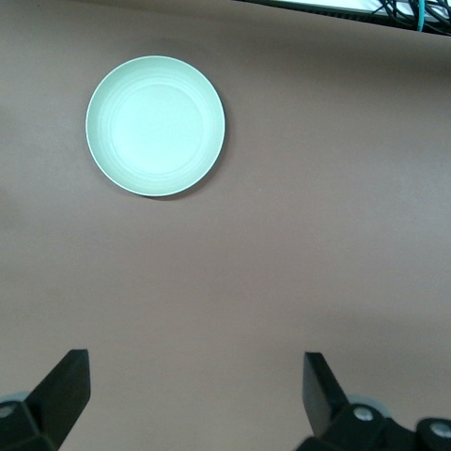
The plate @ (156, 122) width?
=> Roughly 227 millimetres
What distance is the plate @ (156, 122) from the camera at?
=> Roughly 607 millimetres
